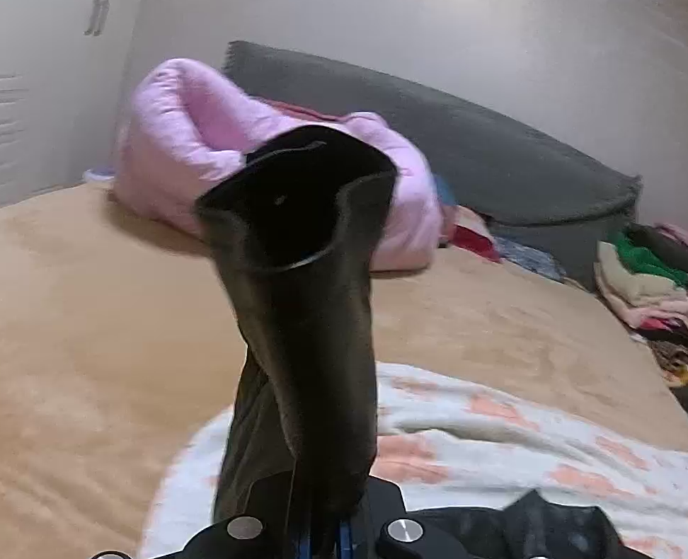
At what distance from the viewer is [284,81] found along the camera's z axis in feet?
6.42

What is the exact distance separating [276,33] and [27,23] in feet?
4.19

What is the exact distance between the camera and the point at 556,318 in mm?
1250

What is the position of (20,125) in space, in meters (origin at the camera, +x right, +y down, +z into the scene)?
(-1.536, -0.821, 1.597)

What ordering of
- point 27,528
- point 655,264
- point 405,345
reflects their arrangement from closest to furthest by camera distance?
point 27,528 → point 405,345 → point 655,264

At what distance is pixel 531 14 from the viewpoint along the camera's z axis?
71.68 inches

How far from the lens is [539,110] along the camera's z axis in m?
1.96

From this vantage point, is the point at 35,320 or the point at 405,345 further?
the point at 405,345

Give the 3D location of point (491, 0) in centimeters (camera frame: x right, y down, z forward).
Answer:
(76.9, -147.9, 183.7)

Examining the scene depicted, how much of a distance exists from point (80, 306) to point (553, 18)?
7.925 ft

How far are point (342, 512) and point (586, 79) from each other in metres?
2.46

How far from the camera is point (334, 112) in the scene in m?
1.95

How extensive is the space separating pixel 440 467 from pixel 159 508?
1.064ft

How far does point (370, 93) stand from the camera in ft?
6.39

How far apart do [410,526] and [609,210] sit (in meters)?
2.23

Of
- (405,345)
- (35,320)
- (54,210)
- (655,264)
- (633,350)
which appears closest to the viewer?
(35,320)

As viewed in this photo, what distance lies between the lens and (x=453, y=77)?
6.546 feet

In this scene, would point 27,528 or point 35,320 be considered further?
point 35,320

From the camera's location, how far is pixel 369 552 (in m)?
0.07

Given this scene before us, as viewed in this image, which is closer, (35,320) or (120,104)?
(35,320)

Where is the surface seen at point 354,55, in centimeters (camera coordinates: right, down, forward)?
(6.7, -116.1, 203.8)

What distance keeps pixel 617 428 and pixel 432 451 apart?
515 mm

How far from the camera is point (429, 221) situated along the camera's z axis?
1.13 m
